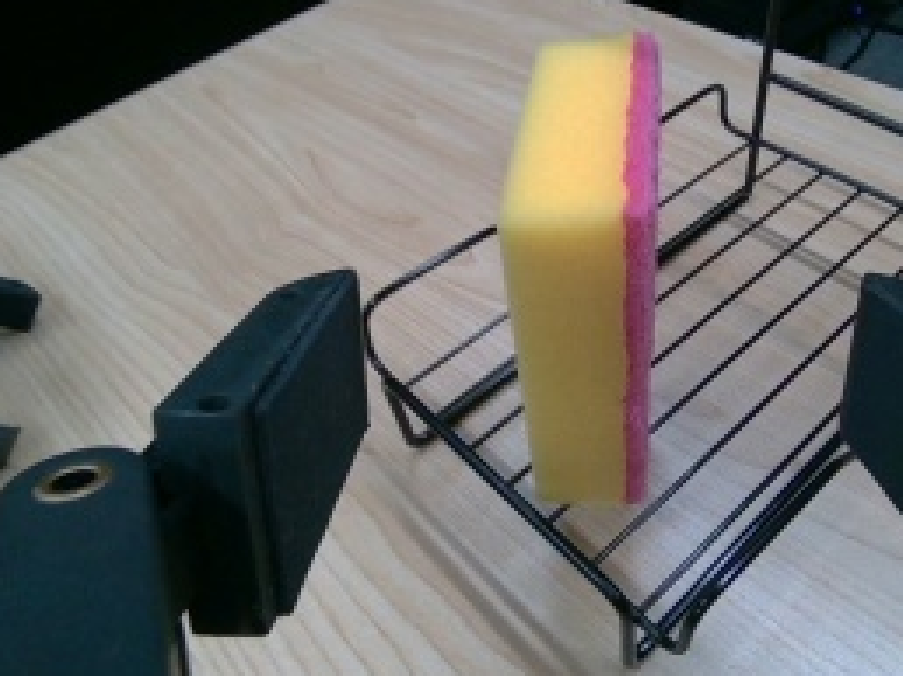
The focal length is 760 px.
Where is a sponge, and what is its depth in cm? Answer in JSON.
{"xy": [582, 274], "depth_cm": 14.7}
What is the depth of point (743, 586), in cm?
23.2
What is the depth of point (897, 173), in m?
0.360
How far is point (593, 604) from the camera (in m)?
0.232
